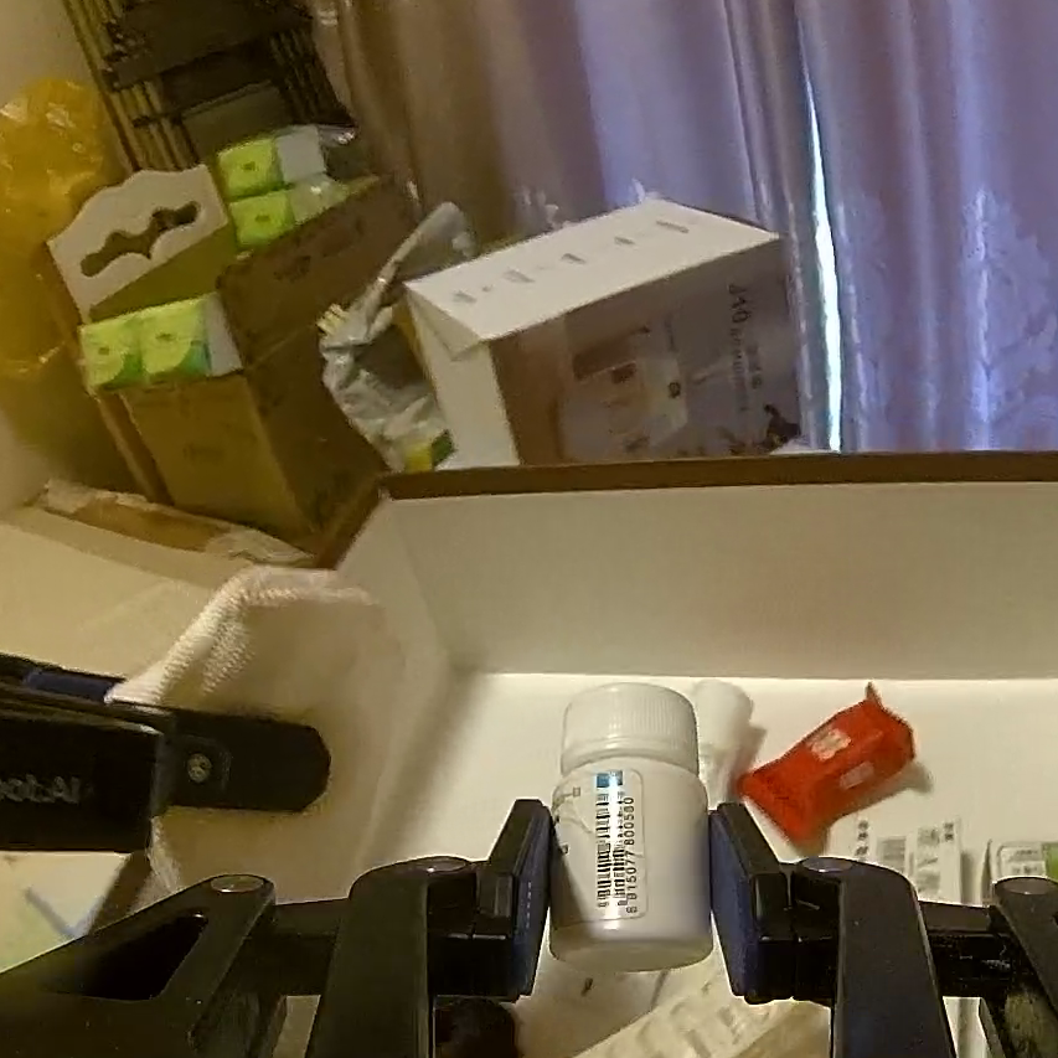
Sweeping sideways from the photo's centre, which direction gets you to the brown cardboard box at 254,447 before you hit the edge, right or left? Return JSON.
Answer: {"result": "left"}
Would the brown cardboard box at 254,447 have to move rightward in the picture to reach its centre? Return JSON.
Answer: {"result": "yes"}
